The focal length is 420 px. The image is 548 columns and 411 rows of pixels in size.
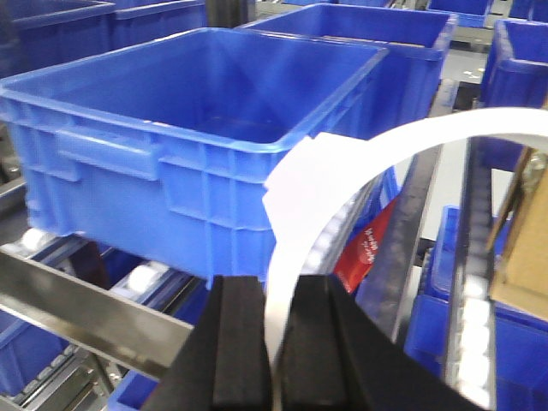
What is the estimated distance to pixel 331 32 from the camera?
1060 millimetres

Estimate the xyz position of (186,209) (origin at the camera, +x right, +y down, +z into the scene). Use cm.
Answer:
(-8.0, 1.4, 37.8)

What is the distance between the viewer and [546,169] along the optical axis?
35.1cm

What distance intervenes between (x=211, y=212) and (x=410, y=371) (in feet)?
0.998

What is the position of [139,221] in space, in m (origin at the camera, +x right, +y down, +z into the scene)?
(-0.135, 0.027, 0.419)

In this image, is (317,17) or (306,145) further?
(317,17)

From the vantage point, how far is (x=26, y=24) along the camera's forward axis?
64.8cm

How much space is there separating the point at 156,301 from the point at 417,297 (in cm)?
66.4

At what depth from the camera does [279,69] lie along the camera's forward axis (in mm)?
703

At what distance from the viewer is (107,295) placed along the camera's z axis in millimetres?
384

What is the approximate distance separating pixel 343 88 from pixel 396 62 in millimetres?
242

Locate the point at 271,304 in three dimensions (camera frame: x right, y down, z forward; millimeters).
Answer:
(-1, 26, 100)

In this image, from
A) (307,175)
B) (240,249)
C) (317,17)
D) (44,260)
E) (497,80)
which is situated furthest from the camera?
(317,17)

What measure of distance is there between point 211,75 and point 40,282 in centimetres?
45.4

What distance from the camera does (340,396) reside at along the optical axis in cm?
7.6

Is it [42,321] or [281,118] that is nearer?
[42,321]

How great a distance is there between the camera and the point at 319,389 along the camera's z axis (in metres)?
0.077

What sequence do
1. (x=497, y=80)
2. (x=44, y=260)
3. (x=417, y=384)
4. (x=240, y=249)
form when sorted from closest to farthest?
(x=417, y=384)
(x=240, y=249)
(x=44, y=260)
(x=497, y=80)

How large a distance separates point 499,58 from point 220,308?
0.700 meters

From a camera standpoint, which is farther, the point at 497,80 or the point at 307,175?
the point at 497,80

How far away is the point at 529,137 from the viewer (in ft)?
0.349

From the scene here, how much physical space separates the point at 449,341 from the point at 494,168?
39.2 centimetres

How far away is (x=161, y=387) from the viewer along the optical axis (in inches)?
2.80
